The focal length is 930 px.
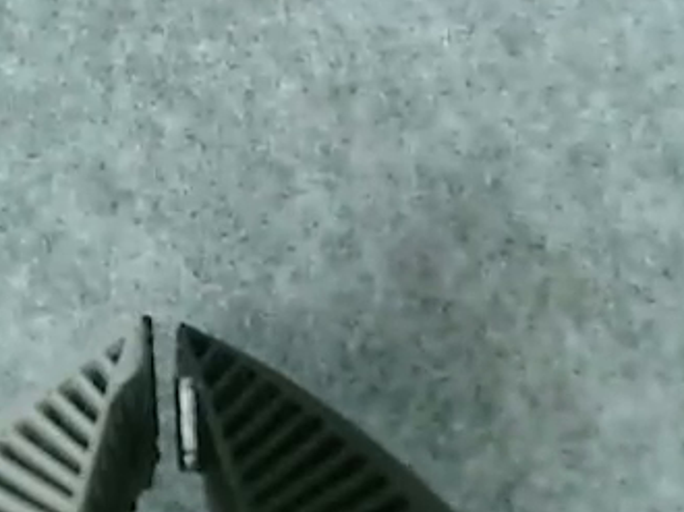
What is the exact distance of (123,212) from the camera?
0.15 m

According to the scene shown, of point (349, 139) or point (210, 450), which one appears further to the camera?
point (349, 139)

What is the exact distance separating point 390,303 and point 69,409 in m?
0.07

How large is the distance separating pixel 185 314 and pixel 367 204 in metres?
0.04

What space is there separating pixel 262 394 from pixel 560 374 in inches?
2.90

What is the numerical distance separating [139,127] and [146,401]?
49 millimetres

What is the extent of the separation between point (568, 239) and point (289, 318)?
0.172ft

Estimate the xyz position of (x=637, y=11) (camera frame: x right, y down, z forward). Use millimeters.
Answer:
(53, -44, 175)

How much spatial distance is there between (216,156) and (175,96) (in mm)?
12

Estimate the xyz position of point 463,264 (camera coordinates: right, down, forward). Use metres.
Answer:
(0.021, 0.001, 0.163)

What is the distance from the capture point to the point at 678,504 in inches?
6.81

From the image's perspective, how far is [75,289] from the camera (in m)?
0.14

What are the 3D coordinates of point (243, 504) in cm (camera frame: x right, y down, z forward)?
(-1.0, 2.5, 9.4)

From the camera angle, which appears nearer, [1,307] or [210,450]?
[210,450]

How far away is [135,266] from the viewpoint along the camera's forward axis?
0.15 m

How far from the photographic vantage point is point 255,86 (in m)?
0.15

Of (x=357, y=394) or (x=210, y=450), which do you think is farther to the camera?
(x=357, y=394)

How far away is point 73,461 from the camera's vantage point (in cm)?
9.7

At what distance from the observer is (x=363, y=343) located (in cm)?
15.7

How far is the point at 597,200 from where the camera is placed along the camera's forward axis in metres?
0.17

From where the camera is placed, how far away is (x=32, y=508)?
9.0cm
